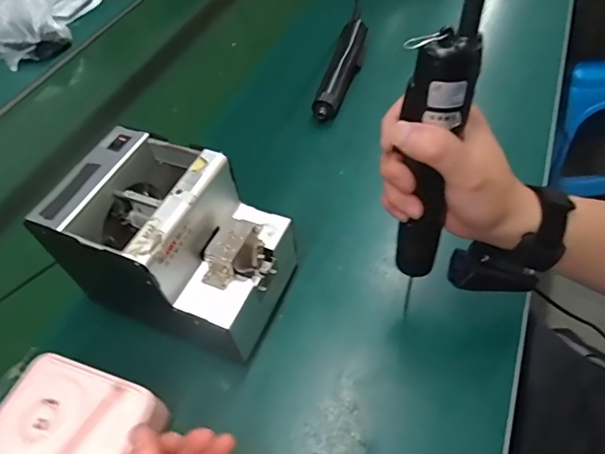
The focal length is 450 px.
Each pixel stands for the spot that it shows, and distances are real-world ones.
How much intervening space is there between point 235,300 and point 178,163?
0.463ft

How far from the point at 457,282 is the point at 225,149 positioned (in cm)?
49.7

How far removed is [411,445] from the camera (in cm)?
37.2

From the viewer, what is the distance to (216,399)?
0.412 m

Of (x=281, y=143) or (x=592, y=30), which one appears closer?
(x=281, y=143)

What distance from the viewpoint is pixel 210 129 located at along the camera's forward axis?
750 millimetres

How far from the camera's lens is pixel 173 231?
0.350m

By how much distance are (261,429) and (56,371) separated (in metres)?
0.183

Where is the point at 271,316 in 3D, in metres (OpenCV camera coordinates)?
(-0.031, 0.089, 0.449)

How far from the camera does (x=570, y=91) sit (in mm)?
1106

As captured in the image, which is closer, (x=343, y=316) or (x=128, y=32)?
(x=343, y=316)

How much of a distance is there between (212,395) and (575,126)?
1.171 metres

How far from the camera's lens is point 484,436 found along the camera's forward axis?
0.369m

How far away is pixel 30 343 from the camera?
0.569m

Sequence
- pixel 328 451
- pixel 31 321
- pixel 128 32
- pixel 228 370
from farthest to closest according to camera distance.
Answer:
pixel 128 32 > pixel 31 321 > pixel 228 370 > pixel 328 451

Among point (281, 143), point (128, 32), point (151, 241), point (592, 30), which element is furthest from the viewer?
point (128, 32)

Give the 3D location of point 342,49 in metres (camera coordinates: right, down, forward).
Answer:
(0.059, -0.262, 0.662)

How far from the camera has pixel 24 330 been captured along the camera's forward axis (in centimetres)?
56.8

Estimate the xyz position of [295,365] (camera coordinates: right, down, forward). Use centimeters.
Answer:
(-0.7, 12.8, 42.0)

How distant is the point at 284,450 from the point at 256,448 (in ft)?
0.077

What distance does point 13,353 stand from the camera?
1.830ft

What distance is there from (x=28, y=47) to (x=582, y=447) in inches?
40.79
